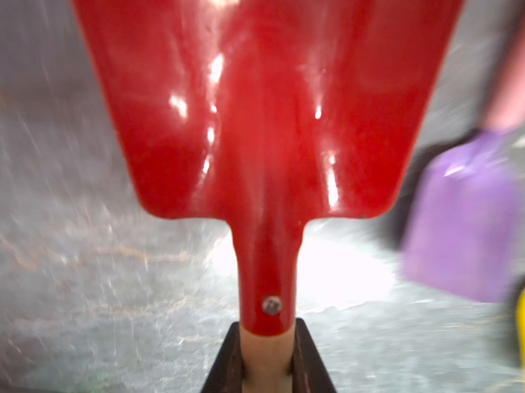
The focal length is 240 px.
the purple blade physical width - 7.1 cm
